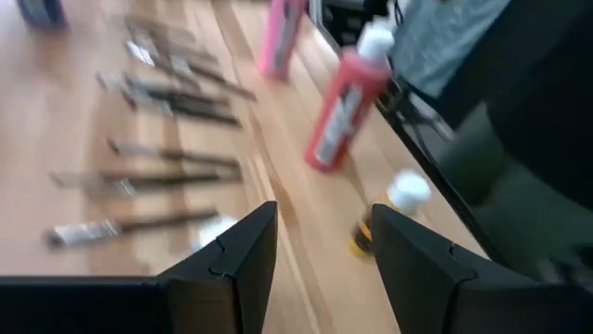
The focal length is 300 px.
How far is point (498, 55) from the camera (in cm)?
102.5
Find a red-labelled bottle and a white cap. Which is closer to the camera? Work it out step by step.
Red-labelled bottle: at (359, 83), depth ≈ 28.2 cm
White cap: at (409, 191), depth ≈ 23.3 cm
Depths: 23.3 < 28.2
Closer: white cap
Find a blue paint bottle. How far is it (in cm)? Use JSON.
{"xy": [35, 15], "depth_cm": 40.4}
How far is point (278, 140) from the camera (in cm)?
39.1
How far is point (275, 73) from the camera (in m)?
0.48
